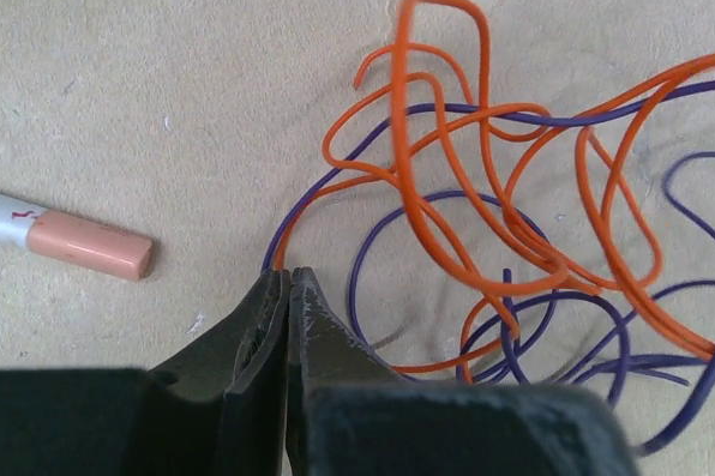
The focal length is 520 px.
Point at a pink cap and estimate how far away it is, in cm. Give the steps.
Pixel: (67, 239)
Endpoints: (32, 227), (148, 263)
Span in pixels = sqrt((148 - 32)^2 + (263 - 227)^2) = 121 px
Physical span ≈ 3.2 cm
Distance = focal length * physical span / span in pixels = 520 * 3.2 / 121 = 13.8 cm
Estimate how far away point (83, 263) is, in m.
0.139
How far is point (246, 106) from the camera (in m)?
0.153
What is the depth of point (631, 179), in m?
0.168
